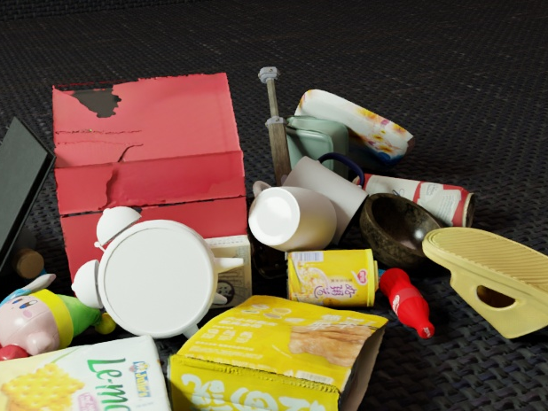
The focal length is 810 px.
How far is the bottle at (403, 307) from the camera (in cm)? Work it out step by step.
Opposite edges: (385, 270), (430, 337)
True span across the view ≈ 9.2 cm
Apparent span = √((430 - 385)² + (337 - 270)²) = 81 px
Depth = focal length · true span / apparent span = 810 · 9.2 / 81 = 92.0 cm
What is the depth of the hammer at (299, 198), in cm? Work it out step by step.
Opposite edges: (260, 71), (351, 221)
True span across the view ≈ 24.9 cm
Apparent span = √((351 - 260)² + (221 - 71)²) = 175 px
Depth = focal length · true span / apparent span = 810 · 24.9 / 175 = 115.3 cm
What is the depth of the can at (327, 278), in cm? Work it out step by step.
Opposite edges: (288, 278), (379, 278)
True span across the view ≈ 10.6 cm
Apparent span = 379 - 288 = 91 px
Depth = focal length · true span / apparent span = 810 · 10.6 / 91 = 94.4 cm
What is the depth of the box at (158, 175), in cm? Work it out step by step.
Opposite edges: (223, 72), (223, 295)
True span across the view ≈ 26.0 cm
Apparent span = 295 - 72 = 223 px
Depth = focal length · true span / apparent span = 810 · 26.0 / 223 = 94.4 cm
